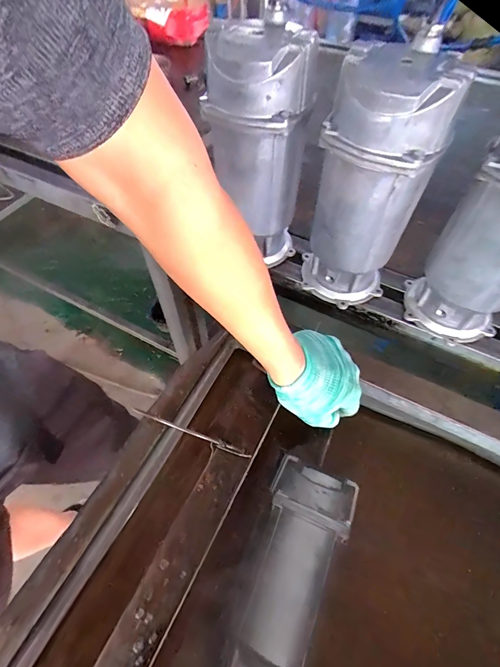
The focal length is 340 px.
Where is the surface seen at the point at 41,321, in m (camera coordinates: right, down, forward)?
(-0.904, -0.054, 1.460)

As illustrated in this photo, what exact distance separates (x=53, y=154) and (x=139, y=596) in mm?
378

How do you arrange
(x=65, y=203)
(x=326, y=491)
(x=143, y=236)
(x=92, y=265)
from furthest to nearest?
(x=92, y=265)
(x=65, y=203)
(x=326, y=491)
(x=143, y=236)

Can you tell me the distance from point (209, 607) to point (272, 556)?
94mm

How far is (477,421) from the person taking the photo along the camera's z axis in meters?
0.433

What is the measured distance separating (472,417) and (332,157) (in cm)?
36.9

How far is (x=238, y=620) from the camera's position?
1.329ft

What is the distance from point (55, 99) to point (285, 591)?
1.718ft

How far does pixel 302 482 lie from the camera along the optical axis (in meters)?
0.479

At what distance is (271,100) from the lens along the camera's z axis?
37.2 centimetres

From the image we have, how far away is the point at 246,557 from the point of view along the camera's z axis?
1.455 ft

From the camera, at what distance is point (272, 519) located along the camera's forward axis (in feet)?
1.517

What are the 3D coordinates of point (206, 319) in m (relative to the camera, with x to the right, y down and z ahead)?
(-0.128, -0.042, 0.998)

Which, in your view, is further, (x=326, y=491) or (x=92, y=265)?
(x=92, y=265)

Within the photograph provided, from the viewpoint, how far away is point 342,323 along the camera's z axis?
580 mm

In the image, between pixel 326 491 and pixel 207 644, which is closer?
pixel 207 644

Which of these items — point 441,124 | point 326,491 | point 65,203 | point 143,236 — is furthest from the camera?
point 65,203

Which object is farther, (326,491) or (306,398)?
(326,491)

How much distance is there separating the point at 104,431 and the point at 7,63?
1.660ft

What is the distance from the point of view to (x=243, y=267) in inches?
10.69

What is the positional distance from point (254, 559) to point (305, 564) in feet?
0.216

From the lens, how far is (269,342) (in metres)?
0.332

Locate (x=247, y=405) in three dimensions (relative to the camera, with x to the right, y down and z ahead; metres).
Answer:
(-0.005, 0.126, 0.588)
